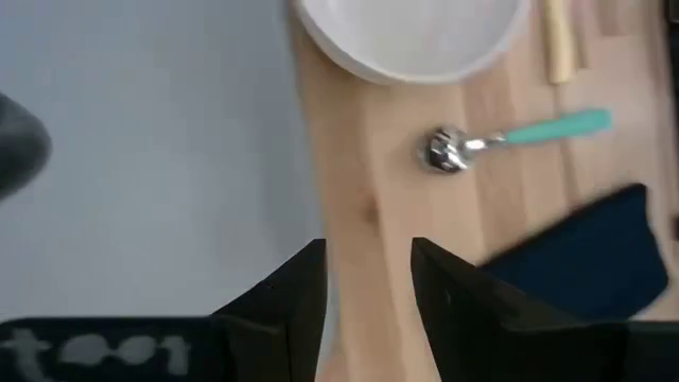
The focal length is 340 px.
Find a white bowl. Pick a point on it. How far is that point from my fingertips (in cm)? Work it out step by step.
Where the fingertips would meet: at (373, 254), depth ≈ 11.0 cm
White bowl: at (416, 41), depth ≈ 27.0 cm
Forward = object depth - fingertip depth = 27.0 - 11.0 = 16.0 cm
Right of the fingertips ≈ 4.9 cm
Down from the fingertips ≈ -14.0 cm
Total distance = sqrt(forward^2 + right^2 + down^2) = sqrt(16.0^2 + 4.9^2 + (-14.0)^2) = 21.8 cm
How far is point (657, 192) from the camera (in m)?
0.337
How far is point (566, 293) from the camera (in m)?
0.295
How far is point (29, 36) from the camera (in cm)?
20.5
